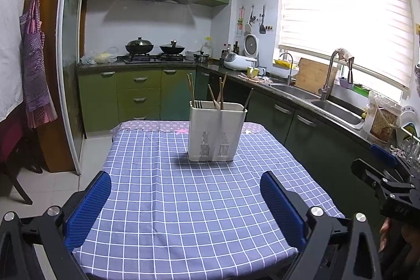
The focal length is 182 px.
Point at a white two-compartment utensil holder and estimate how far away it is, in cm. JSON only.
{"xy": [216, 133], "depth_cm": 46.5}
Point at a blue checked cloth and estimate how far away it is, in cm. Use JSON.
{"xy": [187, 210], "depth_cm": 34.4}
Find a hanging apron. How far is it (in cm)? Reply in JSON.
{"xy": [34, 59], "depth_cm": 80.0}
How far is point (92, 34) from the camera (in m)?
1.816
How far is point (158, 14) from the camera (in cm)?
203.6
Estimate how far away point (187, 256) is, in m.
0.246
